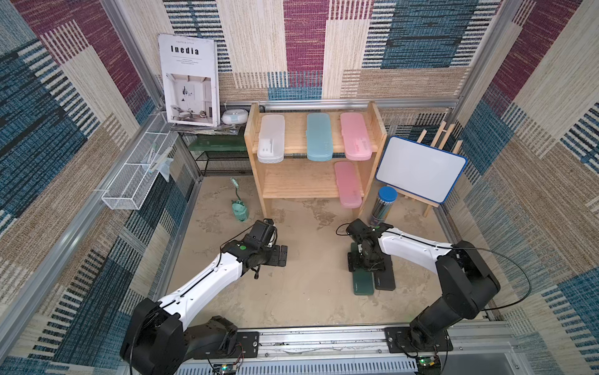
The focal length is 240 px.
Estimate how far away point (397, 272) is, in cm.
90.4
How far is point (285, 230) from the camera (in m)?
1.041
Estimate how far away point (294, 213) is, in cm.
108.1
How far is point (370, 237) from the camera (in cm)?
66.7
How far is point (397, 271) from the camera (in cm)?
90.2
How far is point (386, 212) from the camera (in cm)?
93.3
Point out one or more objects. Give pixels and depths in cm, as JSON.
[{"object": "white translucent pencil case", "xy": [271, 138], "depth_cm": 70.2}, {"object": "whiteboard on wooden easel", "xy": [400, 161], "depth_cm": 95.2}, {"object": "wooden two-tier shelf", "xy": [306, 155], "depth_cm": 66.5}]
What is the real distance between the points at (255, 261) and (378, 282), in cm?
48.6
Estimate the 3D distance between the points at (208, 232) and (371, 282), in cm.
69.0
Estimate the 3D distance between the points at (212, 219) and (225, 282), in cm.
57.7
